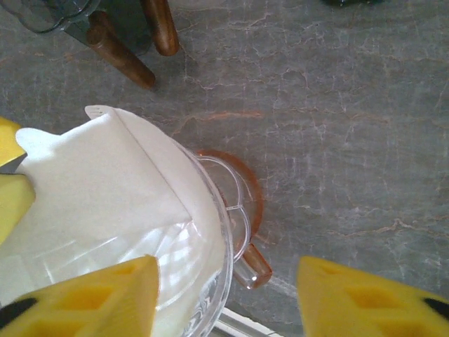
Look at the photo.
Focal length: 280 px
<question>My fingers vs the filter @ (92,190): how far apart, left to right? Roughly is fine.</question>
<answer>6 centimetres to the left</answer>
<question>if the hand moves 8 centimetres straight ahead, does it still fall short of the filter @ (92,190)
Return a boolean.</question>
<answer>false</answer>
